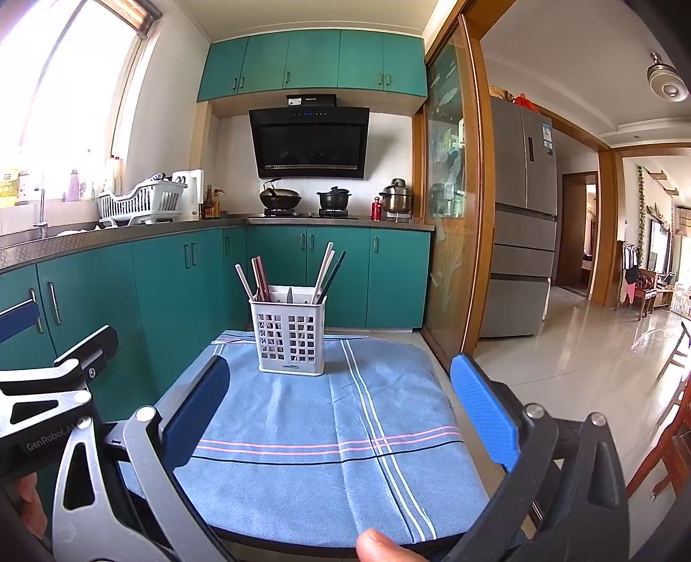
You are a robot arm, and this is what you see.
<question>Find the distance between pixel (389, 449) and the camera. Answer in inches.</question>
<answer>13.0</answer>
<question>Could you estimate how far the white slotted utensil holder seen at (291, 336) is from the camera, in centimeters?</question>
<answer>50.5</answer>
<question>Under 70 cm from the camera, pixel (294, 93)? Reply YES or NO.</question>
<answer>NO</answer>
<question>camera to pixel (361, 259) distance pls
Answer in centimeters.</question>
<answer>180.4</answer>
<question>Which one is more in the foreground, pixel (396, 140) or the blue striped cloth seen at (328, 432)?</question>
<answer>blue striped cloth seen at (328, 432)</answer>
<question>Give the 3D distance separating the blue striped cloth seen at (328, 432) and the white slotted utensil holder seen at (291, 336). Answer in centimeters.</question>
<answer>20.3</answer>
